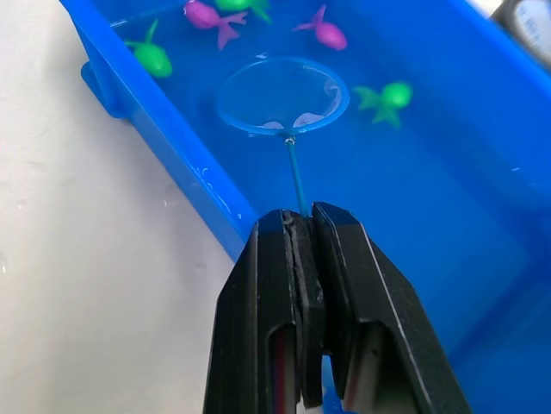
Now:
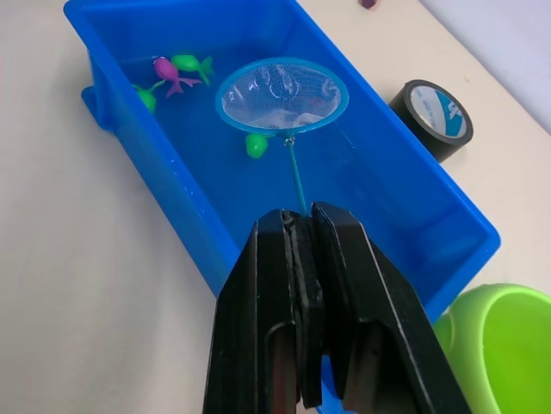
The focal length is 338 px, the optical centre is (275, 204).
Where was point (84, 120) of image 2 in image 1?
[90, 107]
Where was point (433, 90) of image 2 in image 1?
[543, 3]
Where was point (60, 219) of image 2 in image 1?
[75, 242]
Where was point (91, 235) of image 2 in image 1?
[115, 260]
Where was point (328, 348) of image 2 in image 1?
on the gripper
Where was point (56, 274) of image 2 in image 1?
[78, 316]
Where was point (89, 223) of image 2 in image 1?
[110, 244]
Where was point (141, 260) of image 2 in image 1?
[180, 286]
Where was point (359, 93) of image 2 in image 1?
[452, 21]
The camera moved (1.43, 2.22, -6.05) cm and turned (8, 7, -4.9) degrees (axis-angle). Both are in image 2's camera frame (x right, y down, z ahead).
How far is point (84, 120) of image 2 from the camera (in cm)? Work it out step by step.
In image 1: (90, 107)
Lens distortion: small
Without the rotation = (90, 107) rotated by (-8, -7, 4.9) degrees = (48, 133)
Parallax in x = 48 - 84 = -36 px
Pixels from centre = 48 - 275 = -227 px
Depth = (focal length * move right - pixels from centre * move ahead) / parallax = (338 * 1.43 - (-227) * (-6.05)) / (-36) = (483.34 - 1373.35) / (-36) = -890.01 / (-36) = 24.7 cm
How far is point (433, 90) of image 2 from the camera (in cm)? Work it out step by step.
In image 1: (543, 3)
Lens distortion: small
Without the rotation = (543, 3) rotated by (-8, -7, 4.9) degrees = (480, 93)
Parallax in x = 480 - 433 = 47 px
Pixels from centre = 480 - 275 = 205 px
Depth = (focal length * move right - pixels from centre * move ahead) / parallax = (338 * 1.43 - 205 * (-6.05)) / 47 = (483.34 - (-1240.25)) / 47 = 1723.59 / 47 = 36.7 cm
